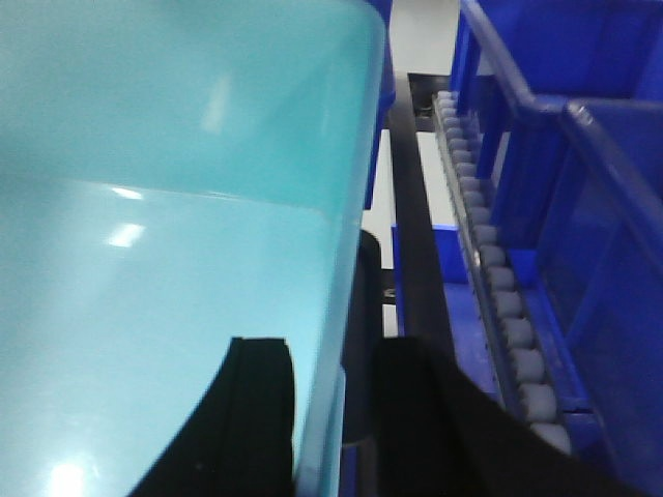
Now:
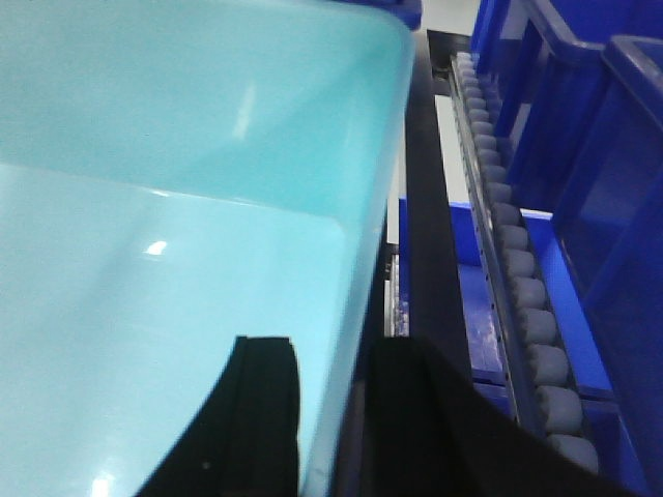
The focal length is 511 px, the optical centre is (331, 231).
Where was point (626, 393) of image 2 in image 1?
[609, 423]
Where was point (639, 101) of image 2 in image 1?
[591, 167]
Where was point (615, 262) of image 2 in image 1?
[588, 305]
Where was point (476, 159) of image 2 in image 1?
[462, 201]
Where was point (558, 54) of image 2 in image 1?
[521, 116]
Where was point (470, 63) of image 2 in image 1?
[451, 102]
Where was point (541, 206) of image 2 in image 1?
[523, 246]
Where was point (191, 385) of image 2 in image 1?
hidden
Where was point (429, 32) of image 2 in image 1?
[410, 75]
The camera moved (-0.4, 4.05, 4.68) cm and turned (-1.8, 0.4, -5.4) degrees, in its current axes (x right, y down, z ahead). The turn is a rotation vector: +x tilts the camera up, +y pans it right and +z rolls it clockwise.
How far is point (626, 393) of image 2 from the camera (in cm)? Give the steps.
Match in image 1: (609, 423)
Lens distortion: small
With the camera's turn undone = (609, 423) rotated by (1.8, -0.4, 5.4) degrees = (583, 429)
Parallax in x = 583 - 626 = -43 px
Pixels from centre = 583 - 331 = 252 px
Depth = (focal length * move right - pixels from centre * move ahead) / parallax = (511 * (-0.4) - 252 * 4.68) / (-43) = (-204.4 - 1179.36) / (-43) = -1383.76 / (-43) = 32.2 cm
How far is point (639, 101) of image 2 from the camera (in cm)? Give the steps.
Match in image 1: (591, 167)
Lens distortion: small
With the camera's turn undone = (591, 167) rotated by (1.8, -0.4, 5.4) degrees = (593, 176)
Parallax in y = 176 - 101 = 75 px
Pixels from centre = 176 - 231 = -55 px
Depth = (focal length * move down - pixels from centre * move ahead) / parallax = (511 * 4.05 - (-55) * 4.68) / 75 = (2069.55 - (-257.4)) / 75 = 2326.95 / 75 = 31.0 cm
